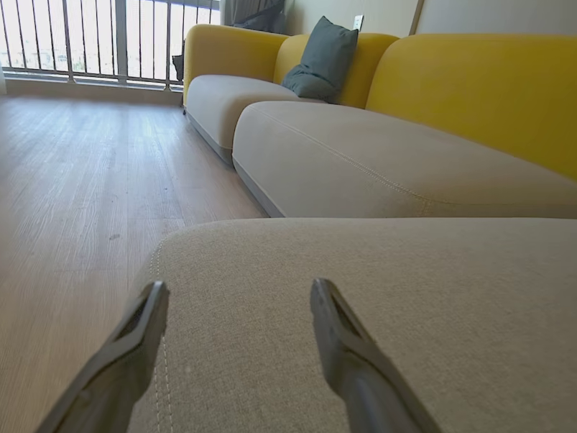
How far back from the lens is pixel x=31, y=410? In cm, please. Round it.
I'd estimate 48 centimeters.

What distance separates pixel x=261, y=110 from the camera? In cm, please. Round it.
I'd estimate 132 centimeters.

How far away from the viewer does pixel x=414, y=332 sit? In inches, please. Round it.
10 inches or so.

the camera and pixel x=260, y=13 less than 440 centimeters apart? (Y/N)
Y.

